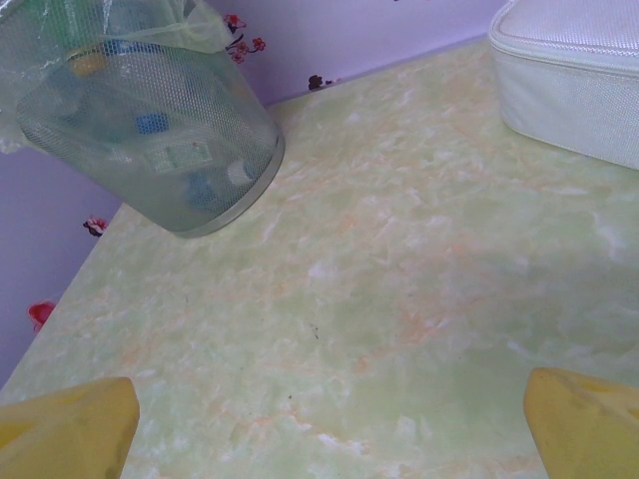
1. From the jaws, how far left or right is the bottles at column 150, row 124? Give it in centimeters. Answer in a sentence.
Measured sideways from the fingers, the position of the bottles at column 150, row 124 is 17.2 centimeters left.
2. How far above or below the gripper's pointing line does the bottles at column 150, row 124 sit in the in-hand camera? Give it in centimeters. Answer in a sentence.
In gripper coordinates, the vertical delta from the gripper's pointing axis to the bottles at column 150, row 124 is 1.6 centimeters up.
3. Need depth of the bottles at column 150, row 124 from the camera. Give it in centimeters. Answer in a sentence.
The scene depth at the bottles at column 150, row 124 is 38.1 centimeters.
